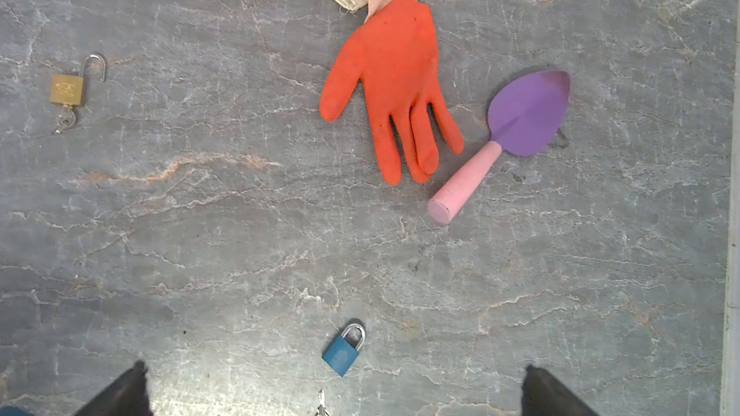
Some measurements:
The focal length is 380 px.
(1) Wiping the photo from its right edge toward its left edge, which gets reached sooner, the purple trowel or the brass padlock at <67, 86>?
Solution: the purple trowel
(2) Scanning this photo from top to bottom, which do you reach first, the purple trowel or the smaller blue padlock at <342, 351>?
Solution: the purple trowel
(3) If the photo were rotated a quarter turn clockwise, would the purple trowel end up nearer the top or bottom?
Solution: bottom
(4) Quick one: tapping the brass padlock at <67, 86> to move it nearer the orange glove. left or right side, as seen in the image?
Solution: left
